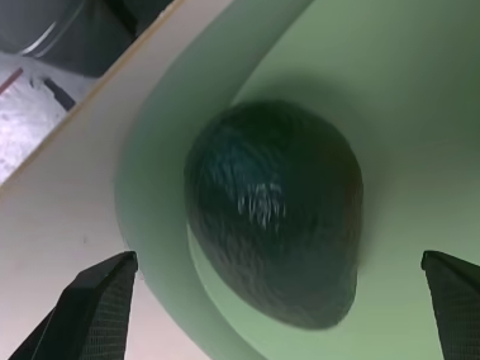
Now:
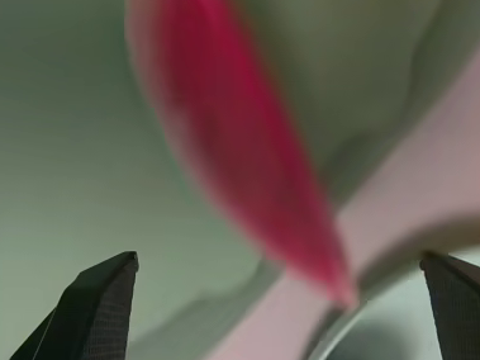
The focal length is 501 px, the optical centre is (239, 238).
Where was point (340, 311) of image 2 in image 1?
out of view
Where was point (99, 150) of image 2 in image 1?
[441, 218]
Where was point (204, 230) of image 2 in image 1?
out of view
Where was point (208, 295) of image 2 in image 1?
out of view
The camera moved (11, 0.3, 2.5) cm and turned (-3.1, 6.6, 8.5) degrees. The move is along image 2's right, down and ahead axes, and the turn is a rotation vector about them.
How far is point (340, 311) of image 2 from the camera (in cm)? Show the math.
In image 1: out of view, so can't triangulate
Estimated depth ~ 24.7 cm
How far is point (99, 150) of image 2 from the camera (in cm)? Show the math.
In image 1: (441, 218)
Lens distortion: small
Without the rotation = (441, 218) rotated by (3.1, -6.6, -8.5) degrees = (371, 168)
Disparity in x = 371 - 99 = 272 px
Pixels from centre = 371 - 239 = 132 px
Depth = (focal length * move right - pixels from centre * move ahead) / disparity = (501 * 11 - 132 * 2.5) / 272 = (5511 - 330) / 272 = 5181 / 272 = 19.0 cm
